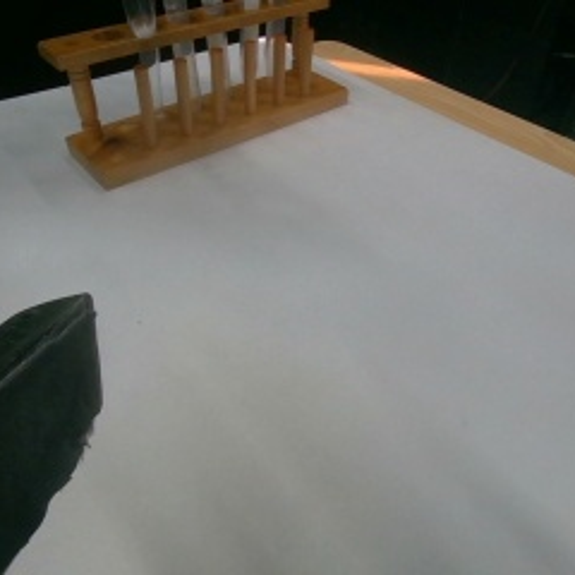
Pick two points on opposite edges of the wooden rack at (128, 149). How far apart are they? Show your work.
Physical size ≈ 19.8 cm
Edge pixels: (79, 113), (309, 64)
Size in pixels = √((309 − 79)² + (113 − 64)²) = 235 px
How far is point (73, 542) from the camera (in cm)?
19.8
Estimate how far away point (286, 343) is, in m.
0.272
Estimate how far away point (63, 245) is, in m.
0.327
